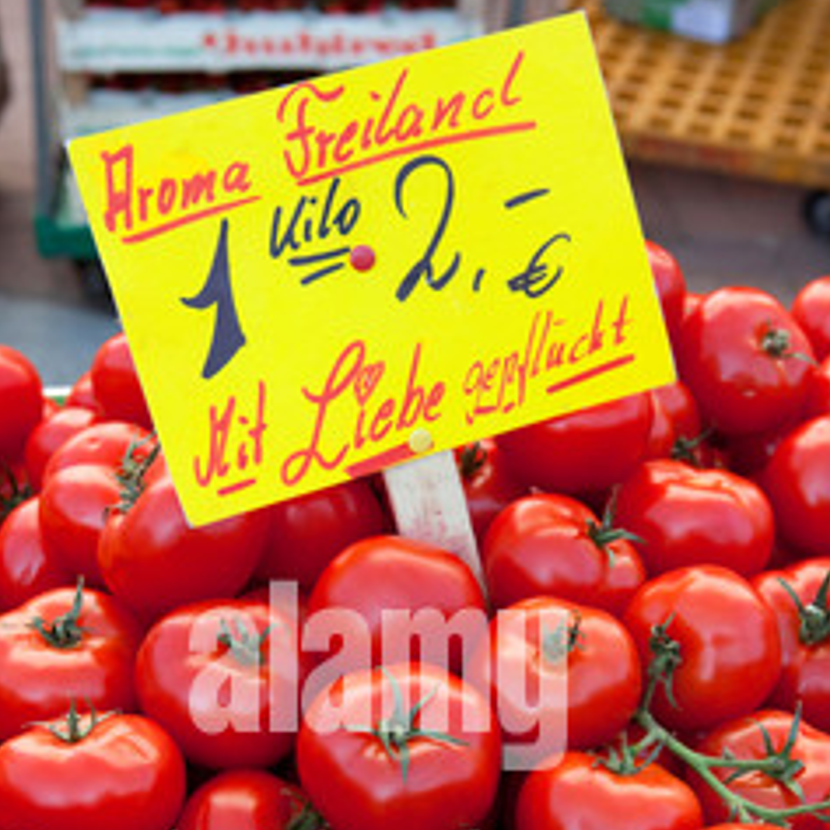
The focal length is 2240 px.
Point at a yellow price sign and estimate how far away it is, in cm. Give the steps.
Position in the image: (372, 260)
Endpoints: (127, 330), (632, 197)
Apparent size = √((632 - 127)² + (330 - 197)²) = 522 px
Real size ≈ 19.5 cm
Depth = focal length · real size / apparent size = 2240 · 19.5 / 522 = 83.7 cm
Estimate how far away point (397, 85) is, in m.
0.836
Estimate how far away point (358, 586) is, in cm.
81.0
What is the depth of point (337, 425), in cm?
83.9
